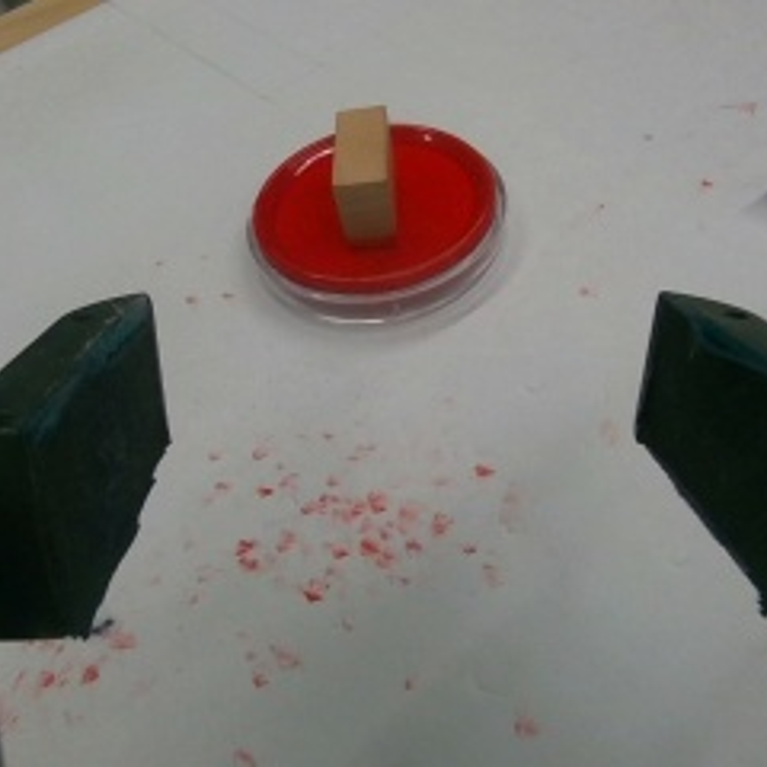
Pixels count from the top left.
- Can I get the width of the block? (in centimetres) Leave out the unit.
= 1.6
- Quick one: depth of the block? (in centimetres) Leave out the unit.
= 18.6
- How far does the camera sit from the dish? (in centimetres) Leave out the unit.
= 20.9
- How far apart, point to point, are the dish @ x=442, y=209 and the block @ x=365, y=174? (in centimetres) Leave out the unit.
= 3.3
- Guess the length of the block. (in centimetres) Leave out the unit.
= 3.9
